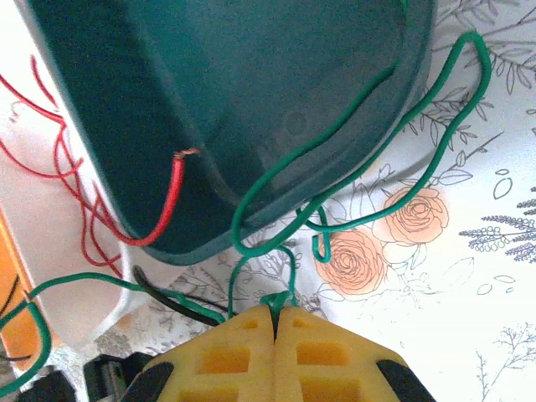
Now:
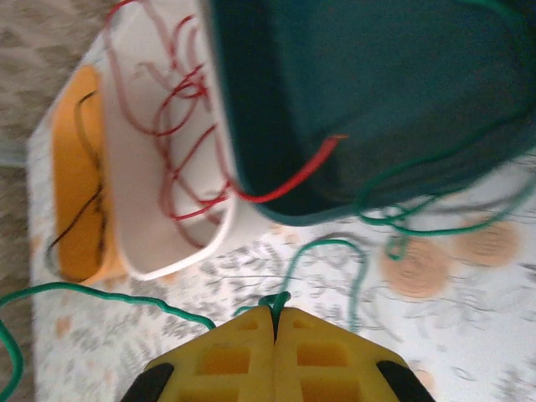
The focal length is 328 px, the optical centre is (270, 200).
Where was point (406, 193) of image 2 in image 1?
[281, 205]
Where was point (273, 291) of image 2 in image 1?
hidden
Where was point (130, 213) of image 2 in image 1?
[51, 274]
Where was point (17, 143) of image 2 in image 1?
out of view
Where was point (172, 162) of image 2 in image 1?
[87, 198]
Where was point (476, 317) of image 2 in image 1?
[427, 303]
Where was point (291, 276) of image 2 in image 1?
[236, 297]
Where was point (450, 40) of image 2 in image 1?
out of view
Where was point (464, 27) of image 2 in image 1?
out of view
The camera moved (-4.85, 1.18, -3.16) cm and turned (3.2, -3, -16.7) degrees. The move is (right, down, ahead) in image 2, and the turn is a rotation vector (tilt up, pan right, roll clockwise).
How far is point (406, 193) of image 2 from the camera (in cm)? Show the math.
In image 1: (281, 205)
Lens distortion: small
Without the rotation = (281, 205) rotated by (-3.2, 3, 16.7) degrees = (293, 229)
Shift in x = 293 - 406 = -113 px
Pixels from centre = 293 - 270 = 23 px
Depth = (focal length * move right - pixels from centre * move ahead) / shift = (328 * (-4.85) - 23 * (-3.16)) / (-113) = (-1590.8 - (-72.68)) / (-113) = -1518.12 / (-113) = 13.4 cm
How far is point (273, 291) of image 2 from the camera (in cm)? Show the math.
In image 1: hidden, so can't triangulate
Depth ≈ 26.1 cm
